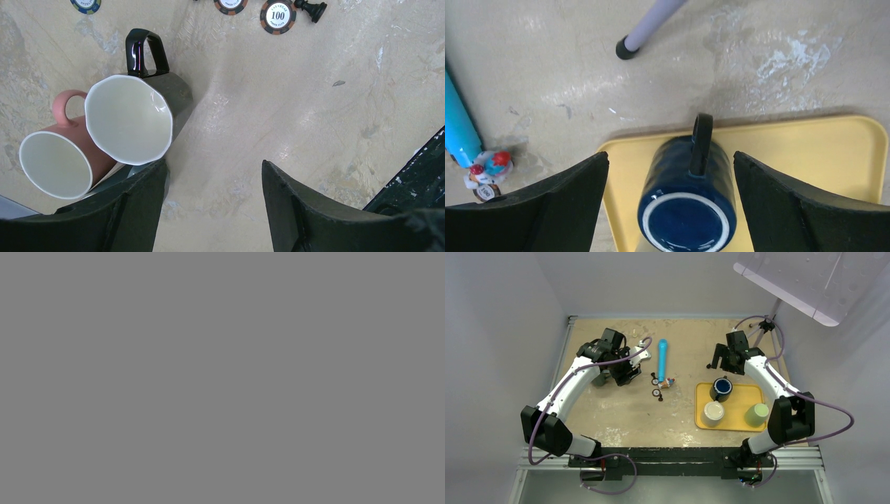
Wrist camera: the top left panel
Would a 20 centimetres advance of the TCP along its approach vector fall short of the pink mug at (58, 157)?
No.

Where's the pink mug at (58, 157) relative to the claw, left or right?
Left.

